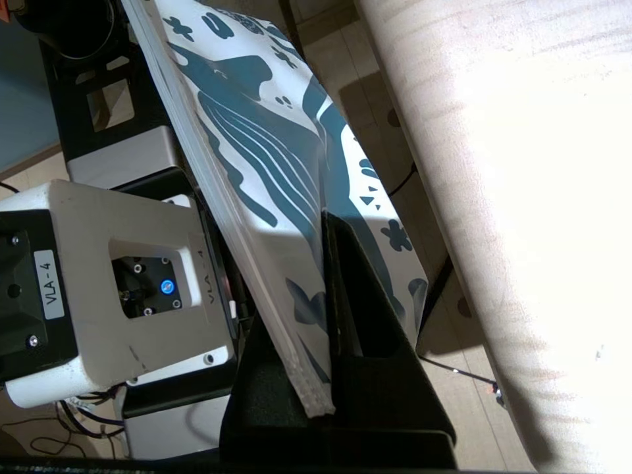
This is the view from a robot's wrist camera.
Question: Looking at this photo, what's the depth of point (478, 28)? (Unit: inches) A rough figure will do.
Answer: Roughly 10 in from the viewpoint.

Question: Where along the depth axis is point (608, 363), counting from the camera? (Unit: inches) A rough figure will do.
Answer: 9 in.

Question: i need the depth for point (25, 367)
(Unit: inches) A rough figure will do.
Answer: Maybe 8 in.

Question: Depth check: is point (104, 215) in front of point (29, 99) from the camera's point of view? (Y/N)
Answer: Y

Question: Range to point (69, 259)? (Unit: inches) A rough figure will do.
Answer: The depth is 10 in.

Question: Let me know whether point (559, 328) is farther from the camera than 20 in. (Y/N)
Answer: N

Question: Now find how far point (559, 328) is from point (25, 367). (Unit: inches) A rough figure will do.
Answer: Just about 11 in.

